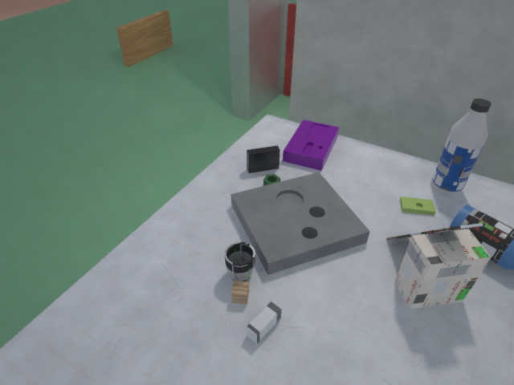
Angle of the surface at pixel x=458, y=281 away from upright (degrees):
0°
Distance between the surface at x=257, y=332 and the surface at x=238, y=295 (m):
0.07 meters
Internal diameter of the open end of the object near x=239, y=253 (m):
0.04 meters
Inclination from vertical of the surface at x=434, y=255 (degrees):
90°
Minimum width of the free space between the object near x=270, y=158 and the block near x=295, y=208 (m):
0.08 meters
